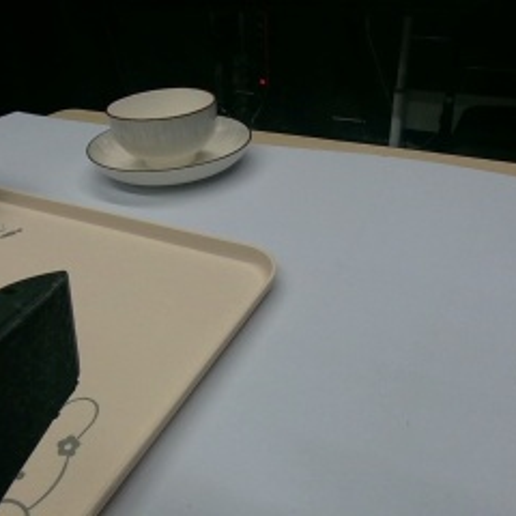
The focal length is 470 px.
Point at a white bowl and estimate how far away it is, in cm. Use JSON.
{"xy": [147, 127], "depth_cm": 44.7}
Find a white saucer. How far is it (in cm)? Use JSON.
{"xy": [222, 151], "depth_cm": 51.3}
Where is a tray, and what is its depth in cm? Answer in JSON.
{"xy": [168, 284], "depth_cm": 34.1}
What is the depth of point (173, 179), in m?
0.460
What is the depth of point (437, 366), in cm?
26.7
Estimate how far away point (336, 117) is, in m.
1.983
